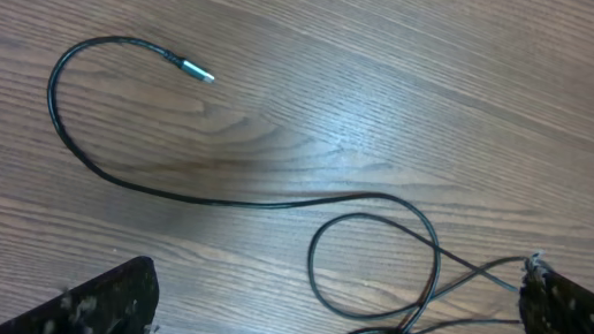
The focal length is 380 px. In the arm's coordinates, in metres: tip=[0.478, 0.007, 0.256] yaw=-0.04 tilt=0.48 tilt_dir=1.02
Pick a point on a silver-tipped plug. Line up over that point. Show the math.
Silver-tipped plug: at (190, 68)
Where the gripper would land: (272, 173)
Gap right in the picture ≈ -0.071 m
Gap up in the picture ≈ 0.093 m
Picture right, in the arm's axes = (cos(yaw), sin(yaw)) = (cos(-0.04), sin(-0.04)) = (0.999, -0.040)
Picture up, in the arm's axes = (-sin(yaw), cos(yaw)) = (0.040, 0.999)
Move = gap right * picture right + gap up * picture up = -0.071 * (0.999, -0.040) + 0.093 * (0.040, 0.999) = (-0.067, 0.096) m
Target = tip + move = (0.478, 0.007) + (-0.067, 0.096) = (0.411, 0.103) m
Length of the move = sqrt((-0.067)^2 + 0.096^2) = 0.117 m
Lined up already (within 0.02 m)? 0.117 >= 0.02, so no
